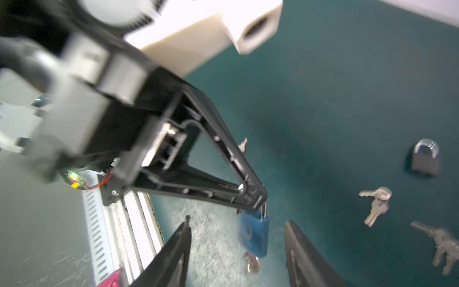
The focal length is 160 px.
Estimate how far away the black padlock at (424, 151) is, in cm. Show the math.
Physical size ≈ 5.9 cm
Edge pixels: (423, 174), (426, 138)
Size in the image = √((426 − 423)² + (174 − 138)²) = 36 px
Distance = focal length × physical size ÷ size in the image = 160 × 5.9 ÷ 36 = 26.2 cm
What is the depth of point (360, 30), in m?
0.383
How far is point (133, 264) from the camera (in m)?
0.286
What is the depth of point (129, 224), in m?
0.320
